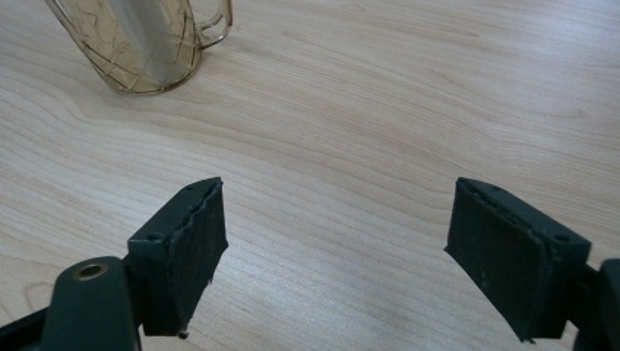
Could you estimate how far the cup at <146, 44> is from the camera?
Looks like 186 mm.
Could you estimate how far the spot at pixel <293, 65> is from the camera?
Looks like 225 mm.
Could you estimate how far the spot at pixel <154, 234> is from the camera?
Looks like 66 mm.
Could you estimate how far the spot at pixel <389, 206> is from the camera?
Looks like 164 mm.
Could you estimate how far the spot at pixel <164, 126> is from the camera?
Looks like 195 mm.
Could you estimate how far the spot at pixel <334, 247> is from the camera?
Looks like 152 mm.
